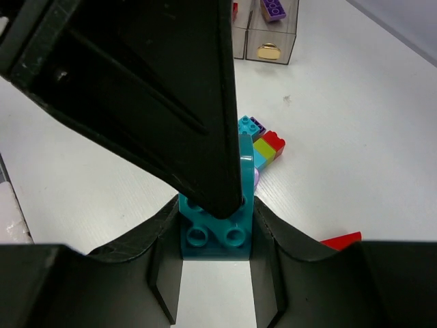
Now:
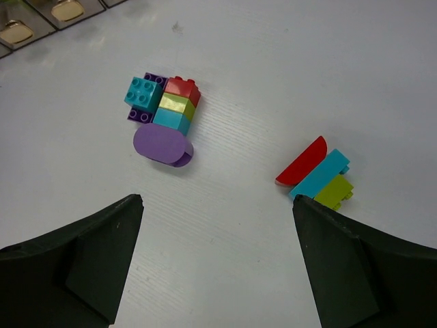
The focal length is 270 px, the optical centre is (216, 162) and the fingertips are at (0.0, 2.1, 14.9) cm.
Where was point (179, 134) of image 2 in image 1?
[257, 172]
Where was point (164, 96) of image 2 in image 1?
[259, 140]
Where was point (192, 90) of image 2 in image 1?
[280, 147]
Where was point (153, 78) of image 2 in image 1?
[256, 123]
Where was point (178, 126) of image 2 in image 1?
[259, 166]
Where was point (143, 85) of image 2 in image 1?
[249, 124]
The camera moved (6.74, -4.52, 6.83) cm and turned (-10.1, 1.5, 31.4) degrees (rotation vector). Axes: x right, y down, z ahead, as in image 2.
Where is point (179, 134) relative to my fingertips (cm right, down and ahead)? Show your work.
Match in image 1: (257, 172)
Lens distortion: small
Corrected for the turn = (257, 172) rotated by (10.1, -1.5, -31.4) degrees = (237, 105)
Parallax in x = 237 - 179 = 58 px
Pixels from centre = 237 - 216 = 21 px
Depth = (focal length * move right - pixels from centre * move ahead) / parallax = (270 * 6.74 - 21 * 6.83) / 58 = (1819.8 - 143.43) / 58 = 1676.37 / 58 = 28.9 cm
Right of the camera = (x - centre x) * depth / focal length = (179 - 216) * 28.9 / 270 = -4.0 cm
Down from the camera = (y - centre y) * depth / focal length = (134 - 162) * 28.9 / 270 = -3.0 cm
From the fingertips = (right, down, depth) - fingertips = (-4.0, -3.0, 28.9) - (0.0, 2.1, 14.9) = (-4.0, -5.1, 14.0) cm
Would closing now pinch that exact spot? no
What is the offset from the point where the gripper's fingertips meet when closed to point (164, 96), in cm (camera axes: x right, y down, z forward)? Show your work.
Match in image 1: (259, 140)
Lens distortion: small
Corrected for the turn = (259, 140) rotated by (10.1, -1.5, -31.4) degrees = (222, 75)
Parallax in x = 222 - 164 = 58 px
Pixels from centre = 222 - 216 = 6 px
Depth = (focal length * move right - pixels from centre * move ahead) / parallax = (270 * 6.74 - 6 * 6.83) / 58 = (1819.8 - 40.98) / 58 = 1778.82 / 58 = 30.7 cm
Right of the camera = (x - centre x) * depth / focal length = (164 - 216) * 30.7 / 270 = -5.9 cm
Down from the camera = (y - centre y) * depth / focal length = (96 - 162) * 30.7 / 270 = -7.5 cm
From the fingertips = (right, down, depth) - fingertips = (-5.9, -7.5, 30.7) - (0.0, 2.1, 14.9) = (-5.9, -9.6, 15.8) cm
Would closing now pinch that exact spot? no
